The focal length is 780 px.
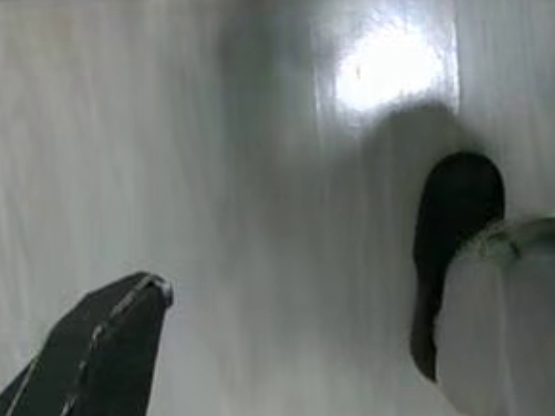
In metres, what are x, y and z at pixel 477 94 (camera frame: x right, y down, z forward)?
(0.162, -0.092, 0.609)

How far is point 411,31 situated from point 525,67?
0.317 ft

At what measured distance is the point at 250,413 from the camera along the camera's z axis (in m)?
0.69

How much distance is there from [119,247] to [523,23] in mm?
379

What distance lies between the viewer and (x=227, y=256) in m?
0.66

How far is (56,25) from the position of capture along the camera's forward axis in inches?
24.82

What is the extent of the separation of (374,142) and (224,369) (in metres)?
0.23

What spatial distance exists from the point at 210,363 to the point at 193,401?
0.04m

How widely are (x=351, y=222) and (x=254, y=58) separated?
0.511 feet

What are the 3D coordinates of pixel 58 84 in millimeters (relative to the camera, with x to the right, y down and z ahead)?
(-178, -101, 641)

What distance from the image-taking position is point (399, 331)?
0.66m

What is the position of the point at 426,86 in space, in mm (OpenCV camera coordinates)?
(121, -98, 614)

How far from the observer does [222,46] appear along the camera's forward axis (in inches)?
24.42

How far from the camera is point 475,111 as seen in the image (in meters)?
0.61

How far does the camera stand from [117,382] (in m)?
0.09

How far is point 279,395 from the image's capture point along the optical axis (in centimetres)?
68.0

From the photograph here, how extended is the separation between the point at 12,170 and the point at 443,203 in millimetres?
356

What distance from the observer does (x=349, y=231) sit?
642 millimetres
